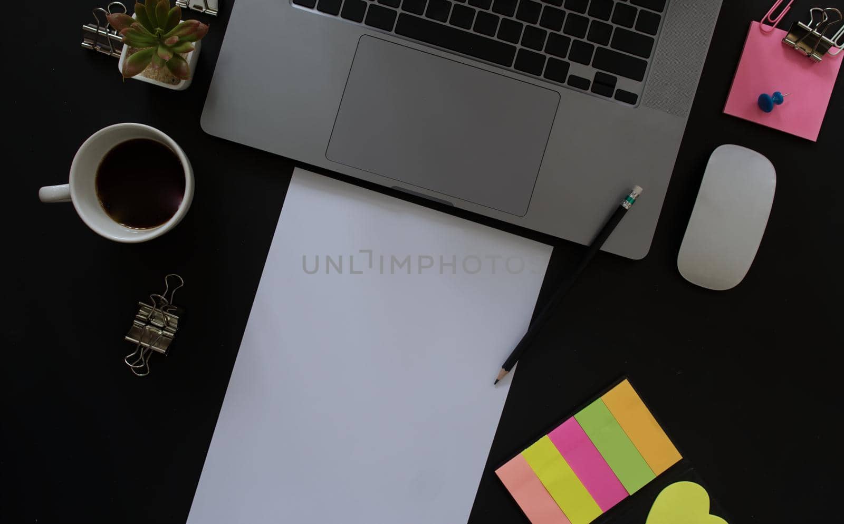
depth to the black pencil at (569, 282) - 56 centimeters
sensor-to-white square planter at (170, 86) distance - 55 centimeters
the white coffee mug at (88, 191) distance to camera - 52 centimeters
the silver binder clip at (154, 327) range from camera - 56 centimeters
the white mouse at (728, 217) camera distance - 55 centimeters
